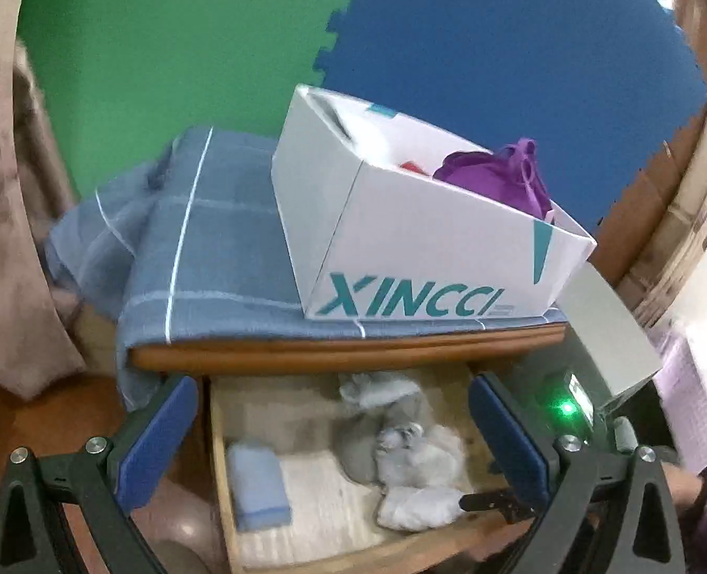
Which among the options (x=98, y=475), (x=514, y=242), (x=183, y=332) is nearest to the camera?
(x=98, y=475)

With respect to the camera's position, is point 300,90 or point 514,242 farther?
point 300,90

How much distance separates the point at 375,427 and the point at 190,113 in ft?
1.86

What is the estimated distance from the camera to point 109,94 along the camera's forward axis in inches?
14.40

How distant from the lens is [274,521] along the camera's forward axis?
252 millimetres

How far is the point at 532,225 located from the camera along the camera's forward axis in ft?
0.68

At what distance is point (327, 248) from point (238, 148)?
0.991 feet

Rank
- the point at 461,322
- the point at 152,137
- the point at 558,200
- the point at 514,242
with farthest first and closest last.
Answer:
the point at 558,200
the point at 152,137
the point at 461,322
the point at 514,242

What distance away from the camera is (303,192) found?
0.23m

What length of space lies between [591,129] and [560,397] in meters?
0.76

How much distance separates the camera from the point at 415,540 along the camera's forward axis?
25.5 centimetres

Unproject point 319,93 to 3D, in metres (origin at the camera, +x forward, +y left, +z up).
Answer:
(0.303, 0.034, 0.208)

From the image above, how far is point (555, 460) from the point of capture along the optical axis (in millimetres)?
64

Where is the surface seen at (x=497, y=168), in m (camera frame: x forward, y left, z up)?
(0.274, -0.139, 0.112)

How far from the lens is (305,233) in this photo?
0.729 ft

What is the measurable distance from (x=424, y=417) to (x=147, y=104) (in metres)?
0.68

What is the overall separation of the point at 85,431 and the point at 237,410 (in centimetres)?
39.4

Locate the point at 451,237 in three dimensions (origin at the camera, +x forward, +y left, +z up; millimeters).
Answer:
(197, -62, 31)

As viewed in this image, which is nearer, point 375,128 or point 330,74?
point 375,128

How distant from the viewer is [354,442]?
36.0 cm

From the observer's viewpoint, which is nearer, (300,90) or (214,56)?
(300,90)

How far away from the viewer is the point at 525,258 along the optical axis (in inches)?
9.31

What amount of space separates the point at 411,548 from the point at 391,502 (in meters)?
0.08
